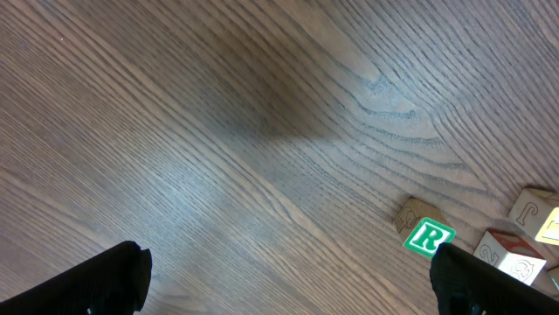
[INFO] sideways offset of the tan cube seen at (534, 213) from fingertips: Right: 19.2 cm.
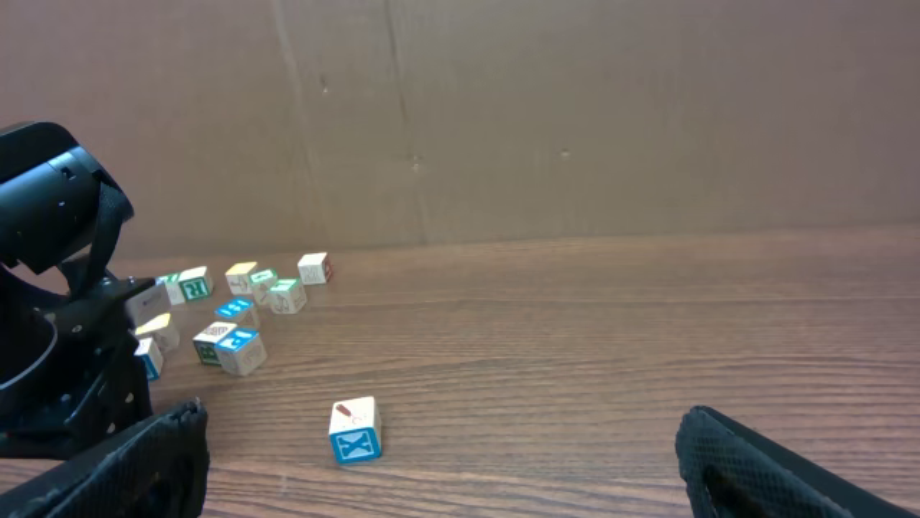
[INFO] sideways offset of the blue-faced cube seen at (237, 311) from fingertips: Left: 22.7 cm.
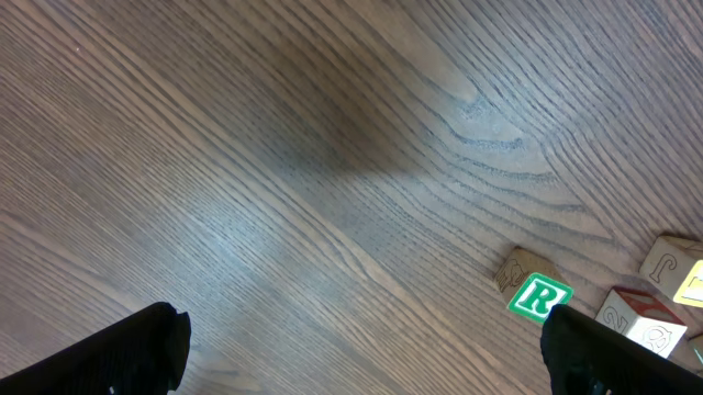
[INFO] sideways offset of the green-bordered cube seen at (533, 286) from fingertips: Right: 10.9 cm.
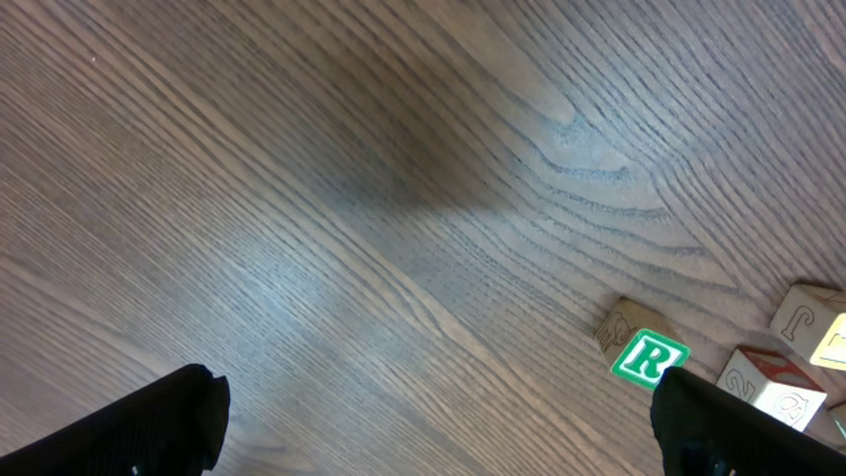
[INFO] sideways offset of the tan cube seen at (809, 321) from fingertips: Right: 19.2 cm.
